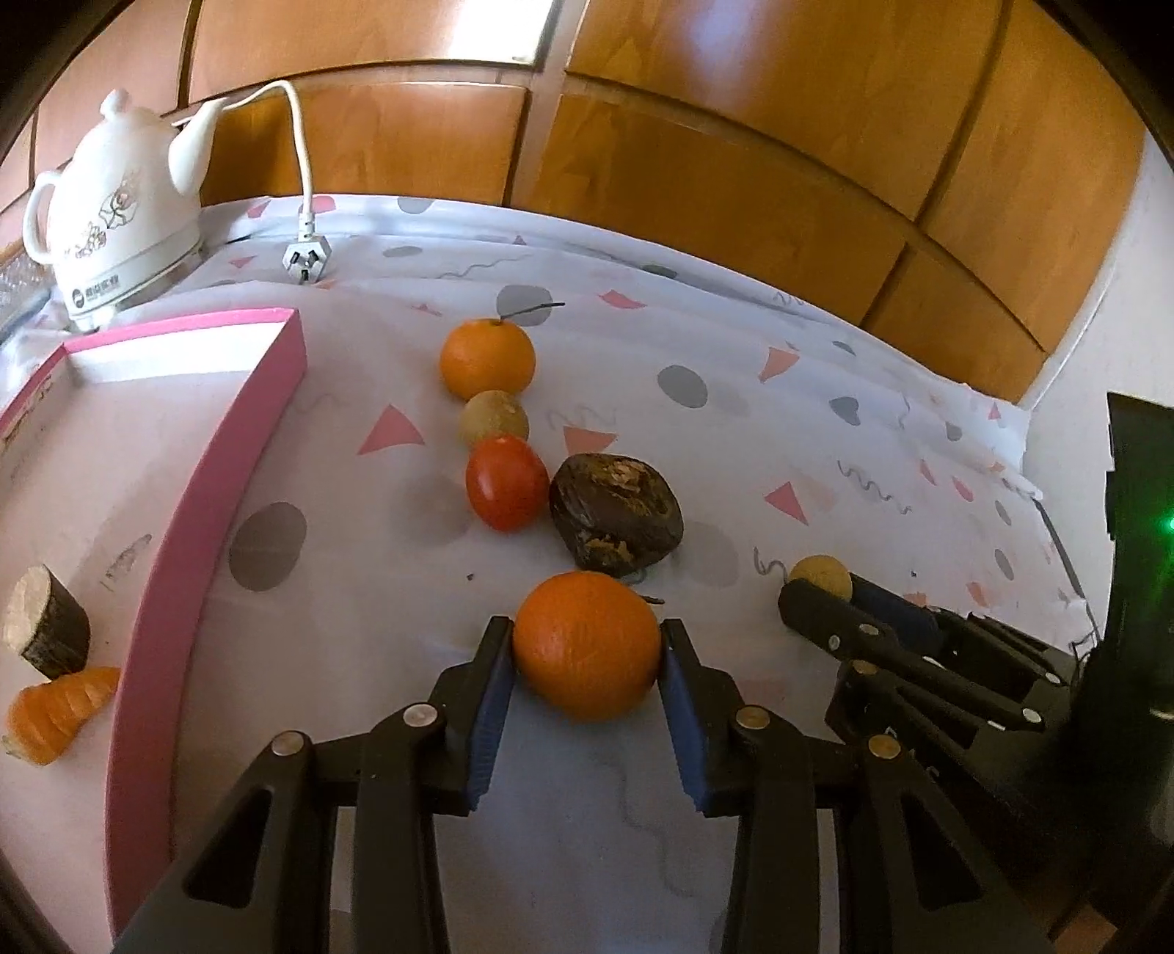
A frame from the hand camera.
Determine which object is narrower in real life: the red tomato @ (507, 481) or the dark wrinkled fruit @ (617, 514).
The red tomato.
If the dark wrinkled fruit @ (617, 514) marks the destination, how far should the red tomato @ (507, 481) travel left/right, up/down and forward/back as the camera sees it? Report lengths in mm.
Right: 33 millimetres, down: 10 millimetres and forward: 3 millimetres.
